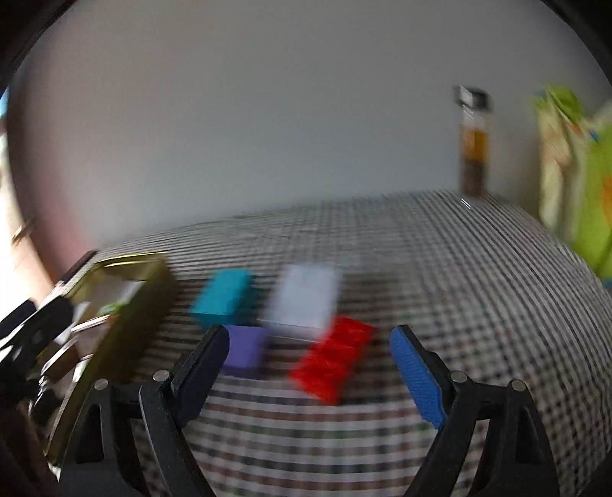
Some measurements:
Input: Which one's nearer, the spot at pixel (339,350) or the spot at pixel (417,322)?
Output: The nearer one is the spot at pixel (339,350).
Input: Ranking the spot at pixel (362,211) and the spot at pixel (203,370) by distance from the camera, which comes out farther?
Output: The more distant is the spot at pixel (362,211).
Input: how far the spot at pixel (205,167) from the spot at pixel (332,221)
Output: That's roughly 267 millimetres.
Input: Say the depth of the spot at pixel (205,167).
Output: 395 millimetres or so.
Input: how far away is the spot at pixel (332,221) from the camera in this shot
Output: About 354 millimetres from the camera.
